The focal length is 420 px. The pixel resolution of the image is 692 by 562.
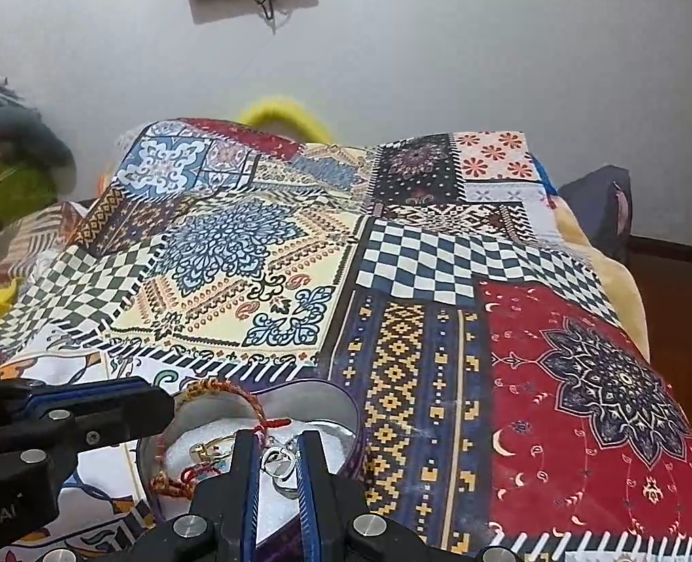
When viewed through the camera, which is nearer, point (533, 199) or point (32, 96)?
point (533, 199)

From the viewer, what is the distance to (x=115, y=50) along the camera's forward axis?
120.7 cm

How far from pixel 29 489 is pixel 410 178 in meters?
0.655

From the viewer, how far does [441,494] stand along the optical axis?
0.534 feet

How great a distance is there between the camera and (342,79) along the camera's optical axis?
4.179ft

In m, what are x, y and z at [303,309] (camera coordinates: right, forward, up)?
(-0.027, 0.269, -0.018)

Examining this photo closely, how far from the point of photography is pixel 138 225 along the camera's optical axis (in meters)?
0.498

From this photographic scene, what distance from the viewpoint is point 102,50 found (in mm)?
1204

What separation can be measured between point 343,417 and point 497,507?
0.080 meters

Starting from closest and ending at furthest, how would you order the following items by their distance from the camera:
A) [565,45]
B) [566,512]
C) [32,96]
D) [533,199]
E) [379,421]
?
1. [566,512]
2. [379,421]
3. [533,199]
4. [565,45]
5. [32,96]

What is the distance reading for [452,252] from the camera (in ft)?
1.113

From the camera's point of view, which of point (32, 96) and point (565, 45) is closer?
point (565, 45)

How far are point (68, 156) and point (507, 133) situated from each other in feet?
5.410

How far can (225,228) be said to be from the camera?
0.347m

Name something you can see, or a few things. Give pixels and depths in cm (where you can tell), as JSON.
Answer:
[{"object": "silver ring", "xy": [276, 459]}, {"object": "heart-shaped metal tin", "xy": [338, 408], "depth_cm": 17.7}, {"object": "red-and-gold braided bracelet", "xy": [202, 387]}]

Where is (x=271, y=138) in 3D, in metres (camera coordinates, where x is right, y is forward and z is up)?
(-0.133, 0.762, 0.274)

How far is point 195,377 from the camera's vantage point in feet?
0.784

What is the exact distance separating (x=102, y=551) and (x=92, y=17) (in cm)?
169.3
